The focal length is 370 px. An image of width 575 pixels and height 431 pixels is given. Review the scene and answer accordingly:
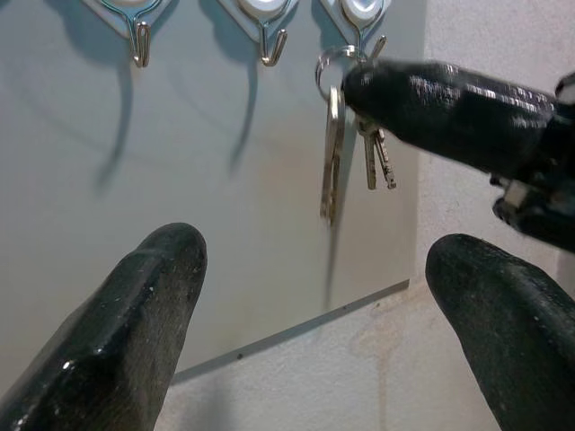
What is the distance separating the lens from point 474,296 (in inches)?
3.09

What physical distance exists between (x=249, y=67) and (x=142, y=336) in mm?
156

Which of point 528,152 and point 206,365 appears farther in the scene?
point 206,365

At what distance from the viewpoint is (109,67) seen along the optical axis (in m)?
0.153

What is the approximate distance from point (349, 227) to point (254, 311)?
83 millimetres

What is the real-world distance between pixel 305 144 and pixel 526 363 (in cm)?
16.7

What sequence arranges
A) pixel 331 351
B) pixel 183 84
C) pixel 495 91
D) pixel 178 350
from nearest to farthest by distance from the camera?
pixel 178 350 < pixel 495 91 < pixel 183 84 < pixel 331 351

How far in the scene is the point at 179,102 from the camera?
0.172 meters

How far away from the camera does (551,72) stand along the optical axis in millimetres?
344

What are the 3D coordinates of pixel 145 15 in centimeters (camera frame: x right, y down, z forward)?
(-6.4, -8.4, 15.6)

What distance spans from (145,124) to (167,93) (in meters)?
0.017

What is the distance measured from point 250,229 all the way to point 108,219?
0.073 meters

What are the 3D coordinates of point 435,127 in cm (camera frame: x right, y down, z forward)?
(4.7, -2.8, 12.0)

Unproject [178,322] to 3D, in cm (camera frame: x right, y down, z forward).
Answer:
(-2.6, 2.5, 8.2)

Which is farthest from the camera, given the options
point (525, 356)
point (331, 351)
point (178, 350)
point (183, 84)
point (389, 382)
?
point (389, 382)

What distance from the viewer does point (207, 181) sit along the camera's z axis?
0.187 meters

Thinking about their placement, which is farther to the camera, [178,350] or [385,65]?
[385,65]

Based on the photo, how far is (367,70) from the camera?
0.127 meters

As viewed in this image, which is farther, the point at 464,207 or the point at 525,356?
the point at 464,207

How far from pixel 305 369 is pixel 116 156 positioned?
7.54 inches

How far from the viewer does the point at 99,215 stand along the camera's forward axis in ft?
0.539

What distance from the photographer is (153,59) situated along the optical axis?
0.161 metres

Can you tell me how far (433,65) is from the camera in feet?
0.392
